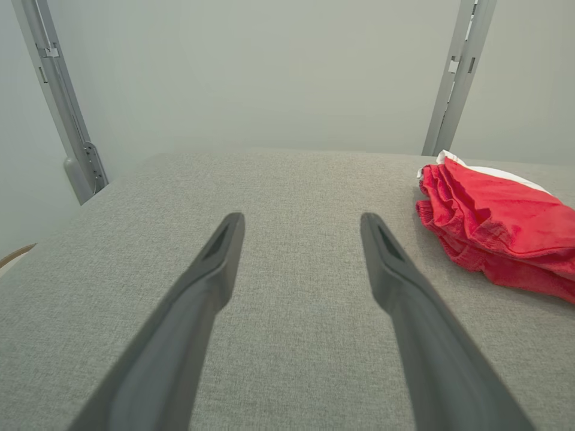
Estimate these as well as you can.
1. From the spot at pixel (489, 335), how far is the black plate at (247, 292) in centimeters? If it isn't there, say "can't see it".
can't see it
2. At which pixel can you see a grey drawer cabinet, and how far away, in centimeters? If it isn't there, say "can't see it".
can't see it
3. Give a pixel on the back wall, and its distance along the optical axis in centimeters. If it isn't there, say "can't see it".
(265, 71), 71.8 cm
4. What depth would a depth sensor at the camera report for the spot at pixel (498, 357) in centimeters?
20.8 cm.
5. Compute the depth of the spot at pixel (470, 44) in camera coordinates. Use centimeters.
64.5 cm.
